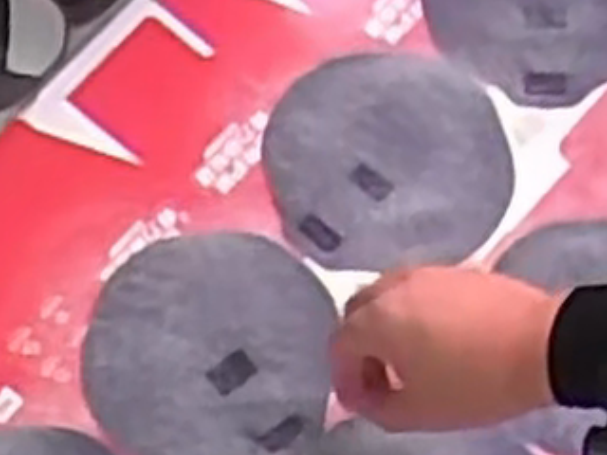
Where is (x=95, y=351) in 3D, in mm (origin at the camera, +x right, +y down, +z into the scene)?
(-124, 74, 898)

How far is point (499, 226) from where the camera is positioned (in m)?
0.950

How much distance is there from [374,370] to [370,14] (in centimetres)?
31.5

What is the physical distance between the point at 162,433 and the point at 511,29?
0.359 metres

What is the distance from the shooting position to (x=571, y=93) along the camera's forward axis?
99.2cm

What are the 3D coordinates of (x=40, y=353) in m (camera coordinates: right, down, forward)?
(-0.157, 0.075, 0.898)

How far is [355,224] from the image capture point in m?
0.943

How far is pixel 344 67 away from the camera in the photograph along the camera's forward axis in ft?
3.318

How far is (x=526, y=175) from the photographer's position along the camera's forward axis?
964mm

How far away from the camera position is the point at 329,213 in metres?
0.946

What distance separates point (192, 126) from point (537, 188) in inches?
8.81

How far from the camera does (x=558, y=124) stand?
3.226 feet

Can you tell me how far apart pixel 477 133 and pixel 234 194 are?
0.164 metres

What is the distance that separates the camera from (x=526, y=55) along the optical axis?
997 mm

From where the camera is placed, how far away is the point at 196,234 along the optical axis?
3.073 feet

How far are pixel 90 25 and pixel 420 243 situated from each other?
259 mm

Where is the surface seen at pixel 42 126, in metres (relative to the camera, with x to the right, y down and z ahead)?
(-0.165, -0.064, 0.963)

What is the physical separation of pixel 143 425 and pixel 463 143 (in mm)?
280
